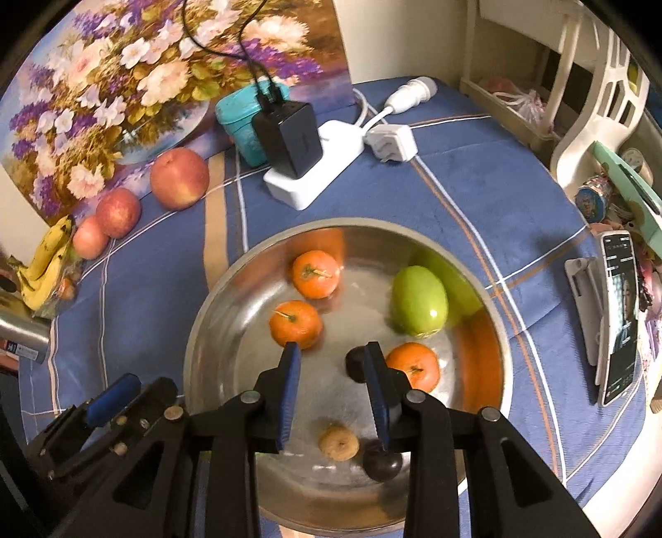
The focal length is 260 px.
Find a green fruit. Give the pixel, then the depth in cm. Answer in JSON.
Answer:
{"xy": [419, 306], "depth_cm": 15.7}

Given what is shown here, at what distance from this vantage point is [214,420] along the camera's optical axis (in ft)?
0.216

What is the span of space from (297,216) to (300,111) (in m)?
0.103

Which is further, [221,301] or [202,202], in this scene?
[202,202]

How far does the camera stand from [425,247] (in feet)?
0.578

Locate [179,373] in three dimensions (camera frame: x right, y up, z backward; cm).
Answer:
(-13.9, -8.3, -19.6)

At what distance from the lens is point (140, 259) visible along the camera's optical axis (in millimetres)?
257

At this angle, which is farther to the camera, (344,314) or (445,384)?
(344,314)

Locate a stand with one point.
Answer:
(586, 310)

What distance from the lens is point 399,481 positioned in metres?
0.139

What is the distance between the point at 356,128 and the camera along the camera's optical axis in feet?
0.794

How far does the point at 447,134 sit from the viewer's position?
263mm

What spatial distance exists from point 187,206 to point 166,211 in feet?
0.160

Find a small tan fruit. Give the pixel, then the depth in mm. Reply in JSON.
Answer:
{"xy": [338, 443], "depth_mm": 143}

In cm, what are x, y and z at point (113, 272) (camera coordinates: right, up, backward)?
(-30.6, 1.7, -26.1)

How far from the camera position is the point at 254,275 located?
7.84 inches

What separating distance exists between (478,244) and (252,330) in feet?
0.698

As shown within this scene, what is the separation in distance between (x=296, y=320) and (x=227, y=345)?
69 millimetres

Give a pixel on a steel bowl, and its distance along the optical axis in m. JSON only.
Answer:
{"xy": [207, 331], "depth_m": 0.181}

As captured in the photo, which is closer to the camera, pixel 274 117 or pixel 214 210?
pixel 274 117

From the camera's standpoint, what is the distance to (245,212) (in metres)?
0.252
